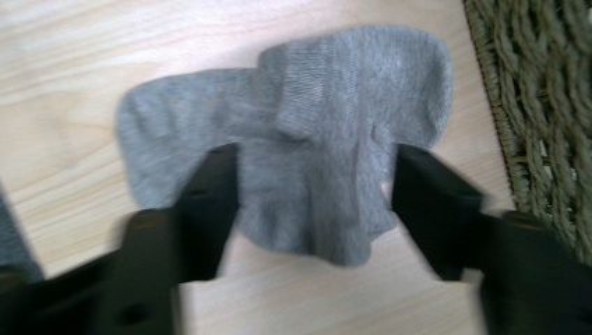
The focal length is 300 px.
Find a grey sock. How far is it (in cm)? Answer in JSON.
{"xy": [342, 95], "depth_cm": 12.9}
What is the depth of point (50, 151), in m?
0.142
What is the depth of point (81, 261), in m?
0.150
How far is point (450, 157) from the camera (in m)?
0.155
